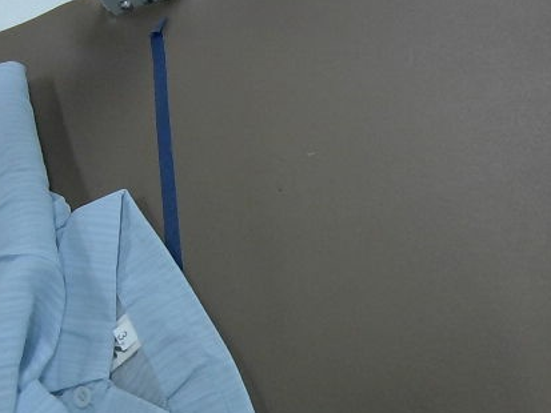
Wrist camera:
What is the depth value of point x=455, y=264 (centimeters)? 33.5 centimeters
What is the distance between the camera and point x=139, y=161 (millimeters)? 435 millimeters
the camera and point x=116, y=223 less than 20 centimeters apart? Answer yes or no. no
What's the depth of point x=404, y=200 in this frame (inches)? 14.2 inches
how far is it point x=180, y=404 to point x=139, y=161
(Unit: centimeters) 17.1 centimeters
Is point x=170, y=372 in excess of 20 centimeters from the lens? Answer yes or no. yes
